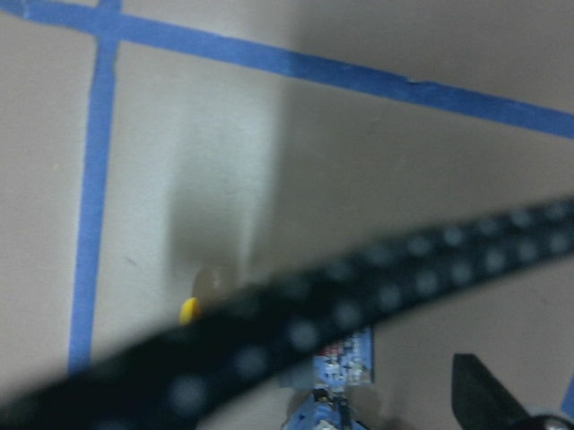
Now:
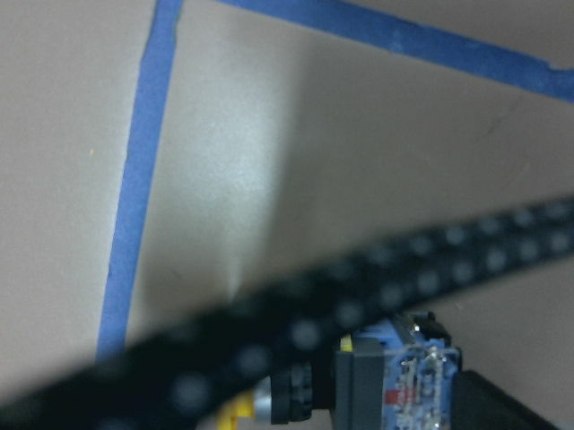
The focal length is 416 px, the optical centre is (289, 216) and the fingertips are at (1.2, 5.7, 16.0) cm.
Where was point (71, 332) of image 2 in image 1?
[48, 316]
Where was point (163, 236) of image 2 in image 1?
[119, 230]
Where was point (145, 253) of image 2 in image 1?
[105, 245]
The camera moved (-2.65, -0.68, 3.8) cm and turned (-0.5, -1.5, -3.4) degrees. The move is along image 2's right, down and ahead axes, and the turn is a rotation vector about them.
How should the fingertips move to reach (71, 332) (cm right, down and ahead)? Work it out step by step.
Same point in image 1: (48, 316)
Lens distortion: small
With the camera's turn undone = (48, 316) rotated by (0.5, 1.5, 3.4) degrees = (57, 297)
Parallax in y = 297 - 332 = -35 px
Pixels from centre = 297 - 216 = 81 px
Depth = (focal length * move down - pixels from centre * move ahead) / parallax = (416 * (-0.68) - 81 * 3.8) / (-35) = (-282.88 - 307.8) / (-35) = -590.68 / (-35) = 16.9 cm
Right of the camera = (x - centre x) * depth / focal length = (71 - 289) * 16.9 / 416 = -8.9 cm
Down from the camera = (y - centre y) * depth / focal length = (332 - 216) * 16.9 / 416 = 4.7 cm
From the fingertips = (right, down, depth) - fingertips = (-8.9, 4.7, 16.9) - (1.2, 5.7, 16.0) = (-10.1, -1.0, 0.9) cm
Between the fingers? no
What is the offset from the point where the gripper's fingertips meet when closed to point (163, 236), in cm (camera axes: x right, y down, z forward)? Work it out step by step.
Same point in image 1: (119, 230)
Lens distortion: small
With the camera's turn undone = (119, 230) rotated by (0.5, 1.5, 3.4) degrees = (131, 217)
Parallax in x = 131 - 163 = -32 px
Pixels from centre = 131 - 289 = -158 px
Depth = (focal length * move right - pixels from centre * move ahead) / parallax = (416 * (-2.65) - (-158) * 3.8) / (-32) = (-1102.4 - (-600.4)) / (-32) = -502 / (-32) = 15.7 cm
Right of the camera = (x - centre x) * depth / focal length = (163 - 289) * 15.7 / 416 = -4.8 cm
Down from the camera = (y - centre y) * depth / focal length = (236 - 216) * 15.7 / 416 = 0.8 cm
From the fingertips = (right, down, depth) - fingertips = (-4.8, 0.8, 15.7) - (1.2, 5.7, 16.0) = (-6.0, -4.9, -0.3) cm
Between the fingers? no
